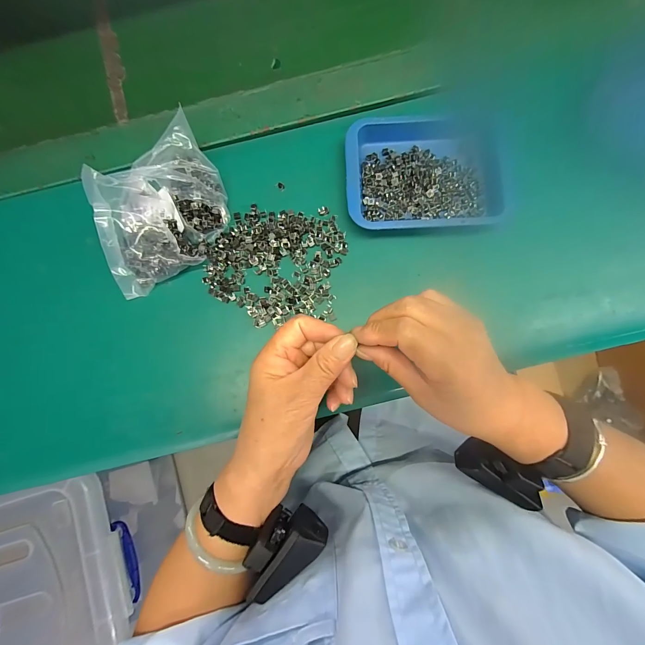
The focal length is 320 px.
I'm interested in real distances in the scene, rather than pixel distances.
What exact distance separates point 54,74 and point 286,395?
790 mm

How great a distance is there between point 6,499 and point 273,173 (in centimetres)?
87.6

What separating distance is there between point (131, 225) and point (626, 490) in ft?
1.496

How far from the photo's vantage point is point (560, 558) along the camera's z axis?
0.637 ft

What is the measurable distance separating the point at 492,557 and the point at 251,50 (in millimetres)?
539

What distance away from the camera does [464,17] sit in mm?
912

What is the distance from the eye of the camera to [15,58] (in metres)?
0.541

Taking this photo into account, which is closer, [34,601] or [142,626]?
[142,626]

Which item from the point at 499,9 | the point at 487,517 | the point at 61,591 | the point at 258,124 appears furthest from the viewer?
the point at 499,9

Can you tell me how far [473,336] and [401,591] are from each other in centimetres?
15.6

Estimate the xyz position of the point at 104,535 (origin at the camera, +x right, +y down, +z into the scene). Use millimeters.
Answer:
(-434, 424, 634)

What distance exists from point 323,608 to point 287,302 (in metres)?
0.233

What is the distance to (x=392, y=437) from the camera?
0.405 m

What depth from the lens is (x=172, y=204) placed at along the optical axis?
31.3 centimetres

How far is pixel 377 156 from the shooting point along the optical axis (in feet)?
1.091

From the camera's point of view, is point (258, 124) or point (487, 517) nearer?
point (487, 517)

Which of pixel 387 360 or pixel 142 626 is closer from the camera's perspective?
pixel 387 360

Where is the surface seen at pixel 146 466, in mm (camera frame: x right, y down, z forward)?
(-487, 399, 880)

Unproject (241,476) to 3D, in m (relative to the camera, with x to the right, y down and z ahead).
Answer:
(-0.056, 0.105, 0.218)

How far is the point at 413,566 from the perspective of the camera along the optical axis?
20.2 centimetres

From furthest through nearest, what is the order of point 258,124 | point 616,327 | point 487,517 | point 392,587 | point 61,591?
point 61,591 → point 258,124 → point 616,327 → point 487,517 → point 392,587

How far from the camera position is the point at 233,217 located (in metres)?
0.331

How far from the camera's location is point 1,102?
530 millimetres
